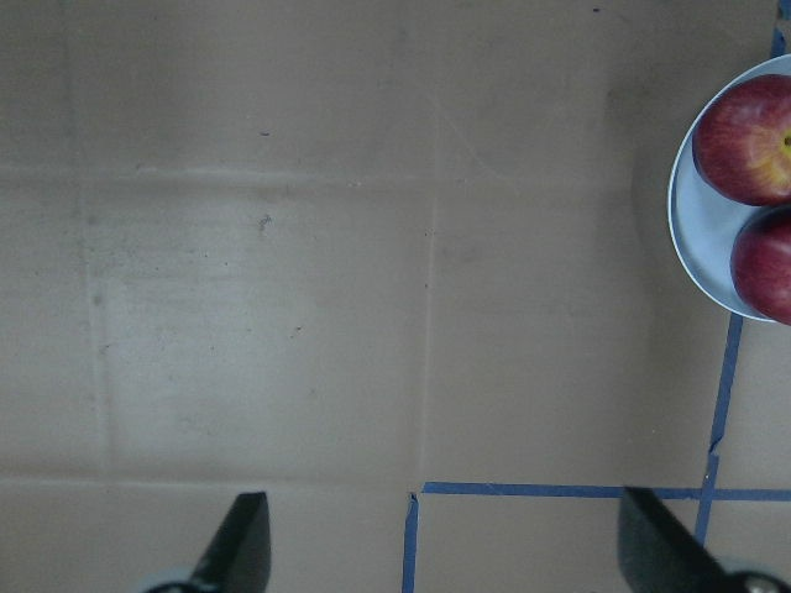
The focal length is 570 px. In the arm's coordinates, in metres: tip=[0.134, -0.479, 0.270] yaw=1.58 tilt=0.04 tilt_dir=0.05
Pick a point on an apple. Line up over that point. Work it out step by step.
Apple: at (743, 132)
Where the gripper would land: (414, 319)
Offset right in the picture ≈ 0.193 m
Offset up in the picture ≈ 0.121 m
Picture right, in the arm's axes = (cos(yaw), sin(yaw)) = (cos(1.58), sin(1.58)) = (-0.009, 1.000)
Picture up, in the arm's axes = (-sin(yaw), cos(yaw)) = (-1.000, -0.009)
Move = offset right × picture right + offset up × picture up = 0.193 × (-0.009, 1.000) + 0.121 × (-1.000, -0.009) = (-0.123, 0.192) m
Goal = tip + move = (0.134, -0.479) + (-0.123, 0.192) = (0.011, -0.287) m
Length of the move = √((-0.123)² + 0.192²) = 0.228 m
Lined up before moving (within 0.02 m)? 0.228 ≥ 0.02, so no
